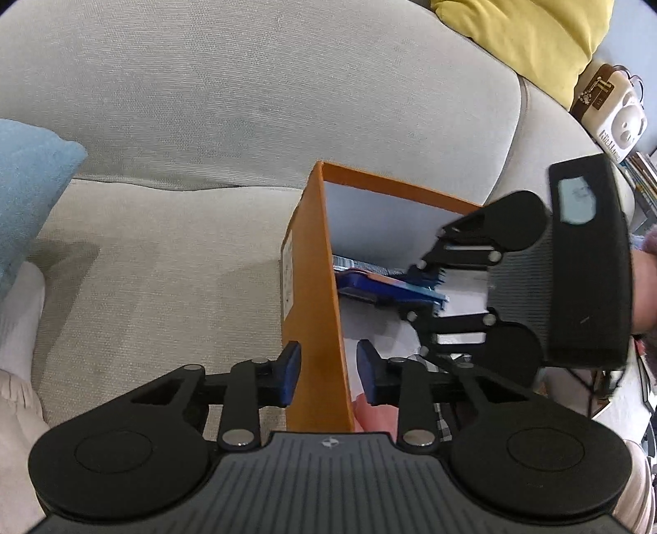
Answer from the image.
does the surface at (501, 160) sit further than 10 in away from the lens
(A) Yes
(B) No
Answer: (A) Yes
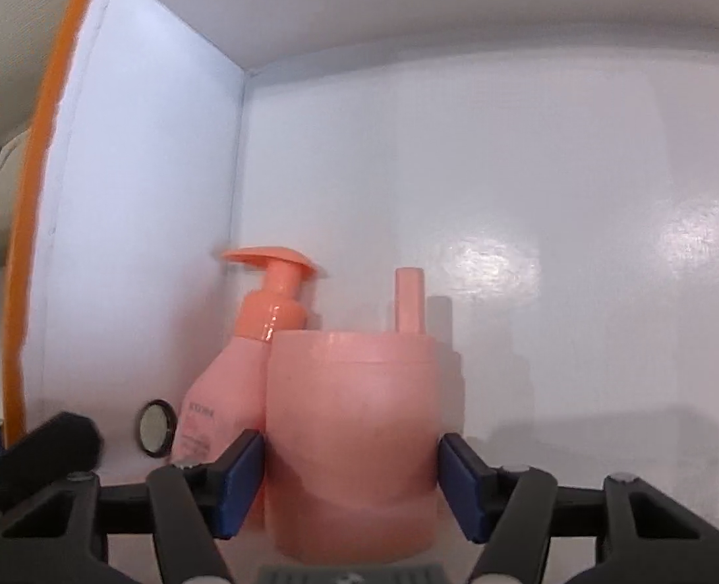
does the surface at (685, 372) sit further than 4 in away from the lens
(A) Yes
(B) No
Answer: (A) Yes
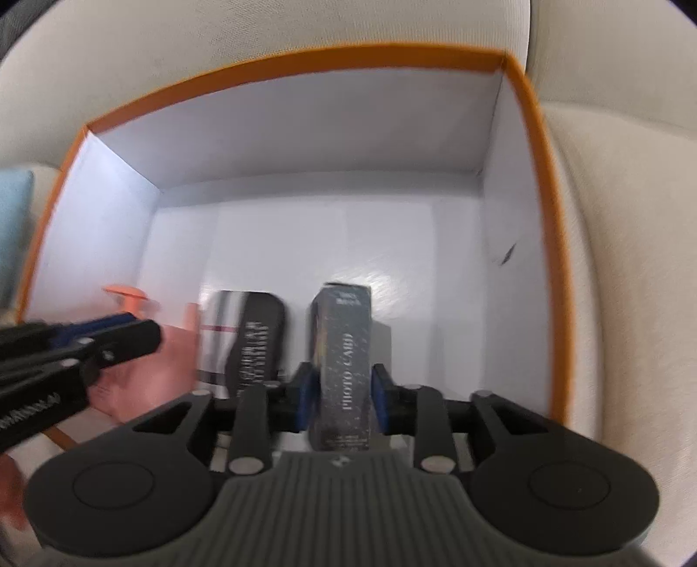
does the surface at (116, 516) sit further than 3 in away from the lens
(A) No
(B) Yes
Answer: (A) No
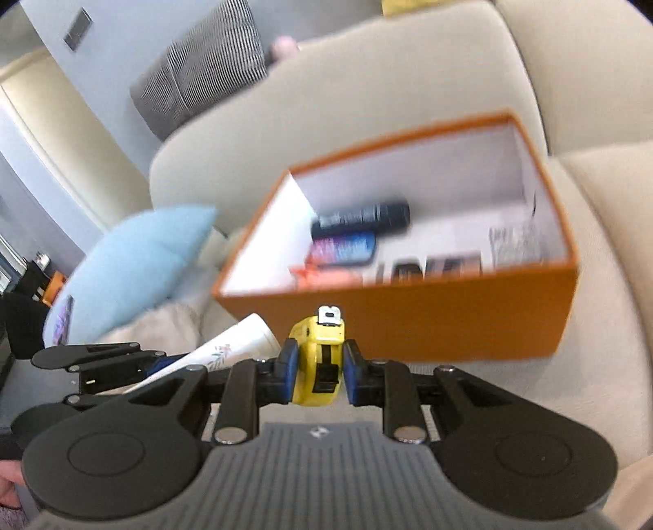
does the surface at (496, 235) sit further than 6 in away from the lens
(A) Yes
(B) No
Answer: (A) Yes
